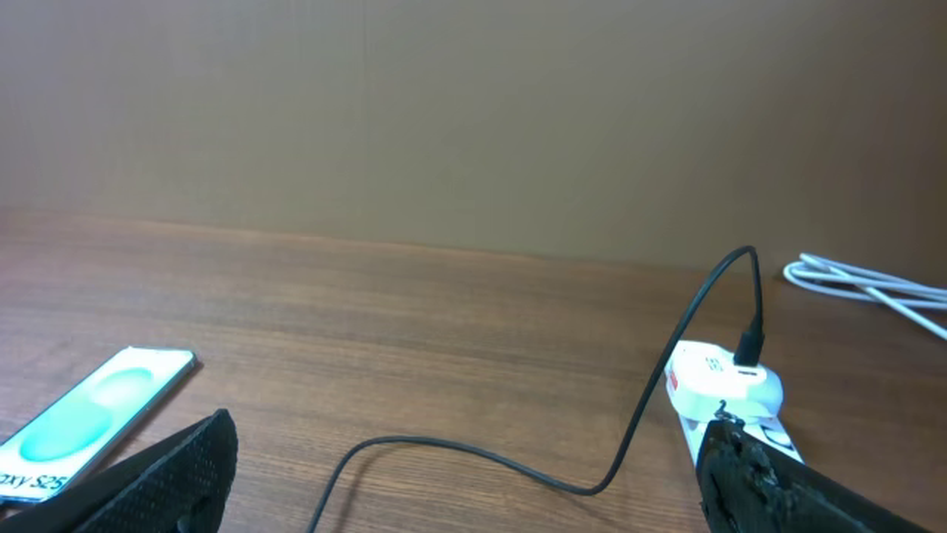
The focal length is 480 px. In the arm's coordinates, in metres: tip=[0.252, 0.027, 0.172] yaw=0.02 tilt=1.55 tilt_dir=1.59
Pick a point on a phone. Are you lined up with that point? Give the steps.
Phone: at (54, 450)
Spot straight below the gripper: below the image
Error right in the image ≈ -0.260 m
Error up in the image ≈ 0.154 m
Image right, in the arm's axes = (cos(yaw), sin(yaw)) = (cos(0.02), sin(0.02)) = (1.000, 0.020)
Image up, in the arm's axes = (-sin(yaw), cos(yaw)) = (-0.020, 1.000)
Move = error right × image right + error up × image up = -0.260 × (1.000, 0.020) + 0.154 × (-0.020, 1.000) = (-0.263, 0.149) m
New position = tip + move = (0.252, 0.027) + (-0.263, 0.149) = (-0.011, 0.176) m
Length of the move = √((-0.263)² + 0.149²) = 0.302 m
Lined up (within 0.02 m)? 0.302 ≥ 0.02, so no
